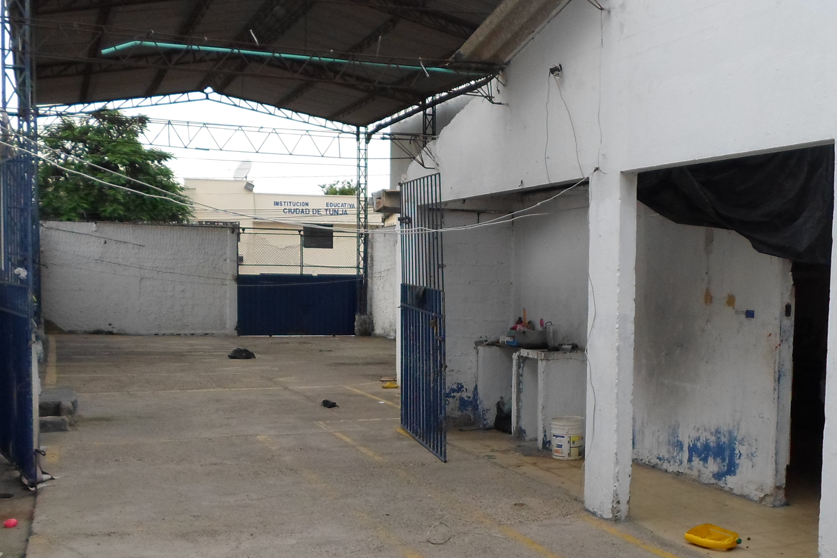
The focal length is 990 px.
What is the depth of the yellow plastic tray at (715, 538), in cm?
604.6
